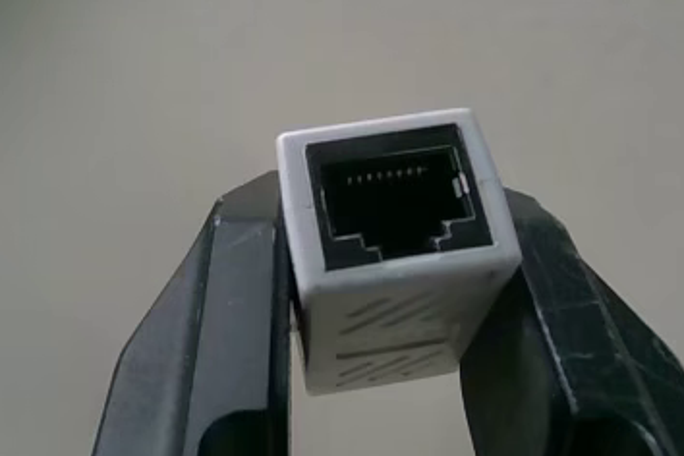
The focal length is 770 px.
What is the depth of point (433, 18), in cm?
16.9
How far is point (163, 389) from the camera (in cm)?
6.1
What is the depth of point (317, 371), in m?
0.084
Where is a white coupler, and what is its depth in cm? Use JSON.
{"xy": [391, 254], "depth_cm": 7.3}
